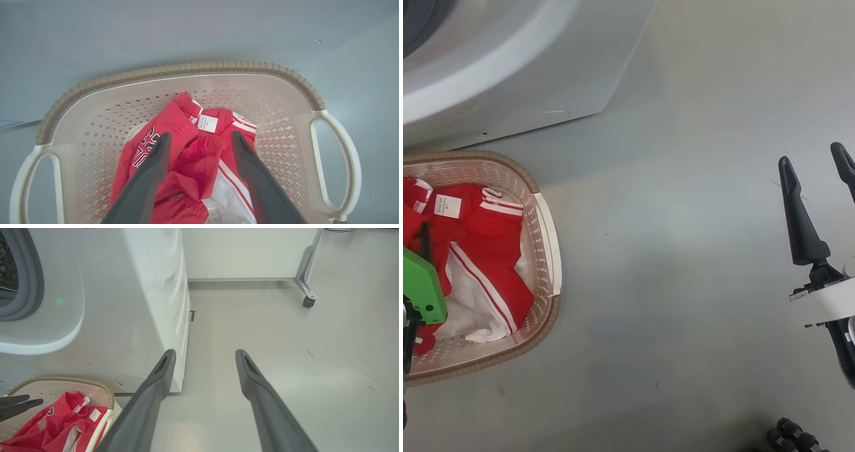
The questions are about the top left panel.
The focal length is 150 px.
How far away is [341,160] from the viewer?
0.335 m

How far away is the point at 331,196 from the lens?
0.328 meters
